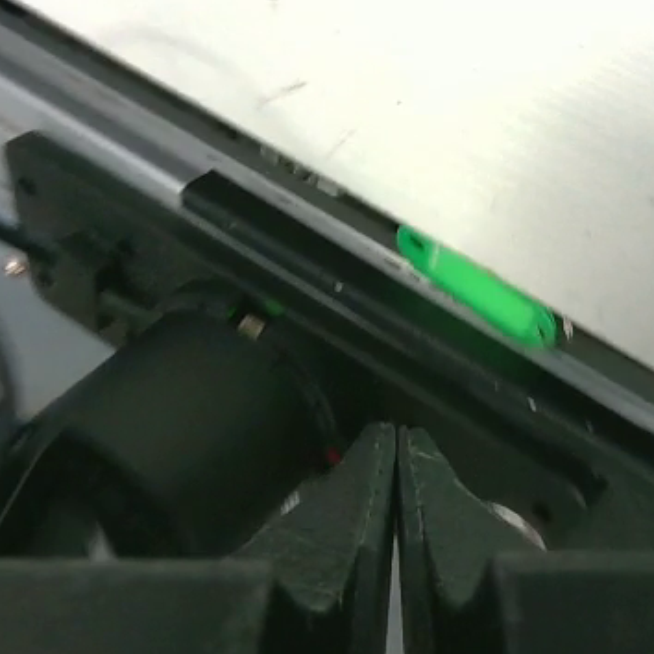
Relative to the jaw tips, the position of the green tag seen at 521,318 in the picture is higher.
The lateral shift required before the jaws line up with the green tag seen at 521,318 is 3 centimetres right.
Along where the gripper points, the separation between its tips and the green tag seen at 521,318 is 3 centimetres.
